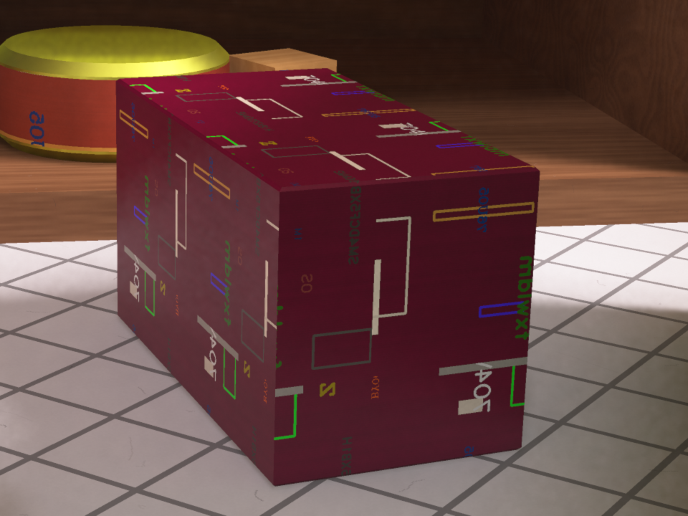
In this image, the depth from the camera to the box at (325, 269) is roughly 38 cm.
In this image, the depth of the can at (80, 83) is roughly 59 cm.
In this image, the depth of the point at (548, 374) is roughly 46 cm.
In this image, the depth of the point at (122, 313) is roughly 49 cm.
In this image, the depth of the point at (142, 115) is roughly 45 cm.
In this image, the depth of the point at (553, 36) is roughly 76 cm.
